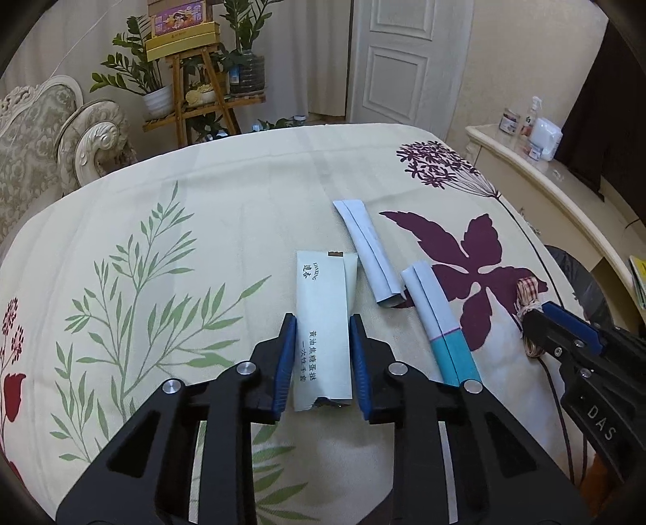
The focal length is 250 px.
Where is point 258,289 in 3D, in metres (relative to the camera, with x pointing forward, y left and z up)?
(0.141, 0.038, -0.017)

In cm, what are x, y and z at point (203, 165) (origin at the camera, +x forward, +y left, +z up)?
(22.8, 12.7, 10.1)

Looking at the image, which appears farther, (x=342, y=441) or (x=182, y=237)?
(x=182, y=237)

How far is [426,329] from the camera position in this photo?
120 mm

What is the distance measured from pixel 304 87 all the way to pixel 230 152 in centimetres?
175.9

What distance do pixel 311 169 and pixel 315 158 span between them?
0.071ft

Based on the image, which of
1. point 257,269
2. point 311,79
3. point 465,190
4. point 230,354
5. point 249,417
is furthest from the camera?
point 311,79

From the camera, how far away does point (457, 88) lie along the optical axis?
3.302 feet

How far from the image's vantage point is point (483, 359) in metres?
0.113

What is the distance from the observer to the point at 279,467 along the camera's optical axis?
0.082 metres

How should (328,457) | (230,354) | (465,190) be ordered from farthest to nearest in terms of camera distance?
(465,190) > (230,354) > (328,457)

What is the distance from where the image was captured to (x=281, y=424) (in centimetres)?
9.6

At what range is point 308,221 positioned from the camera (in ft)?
0.580

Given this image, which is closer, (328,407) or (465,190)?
(328,407)

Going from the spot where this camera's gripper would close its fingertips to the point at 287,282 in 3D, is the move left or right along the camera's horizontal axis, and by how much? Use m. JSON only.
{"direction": "left", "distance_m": 0.021}

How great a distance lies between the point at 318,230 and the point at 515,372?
162 mm

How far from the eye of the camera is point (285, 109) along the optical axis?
1.617m

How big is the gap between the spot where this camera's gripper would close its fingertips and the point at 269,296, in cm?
3.5

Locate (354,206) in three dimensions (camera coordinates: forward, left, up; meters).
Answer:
(0.182, -0.023, 0.040)

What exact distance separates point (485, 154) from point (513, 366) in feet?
2.815

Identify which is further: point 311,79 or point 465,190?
point 311,79

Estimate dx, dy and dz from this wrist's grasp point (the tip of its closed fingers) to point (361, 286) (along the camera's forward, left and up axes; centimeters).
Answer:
(1.3, -2.2, 2.0)

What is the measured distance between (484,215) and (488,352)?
128 millimetres

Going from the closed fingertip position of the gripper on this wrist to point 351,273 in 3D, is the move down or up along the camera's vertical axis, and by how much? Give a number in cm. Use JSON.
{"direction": "up", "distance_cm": 2.8}

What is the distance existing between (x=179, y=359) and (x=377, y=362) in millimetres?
102

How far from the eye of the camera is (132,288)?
13.6 cm

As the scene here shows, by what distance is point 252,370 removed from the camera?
0.248 feet
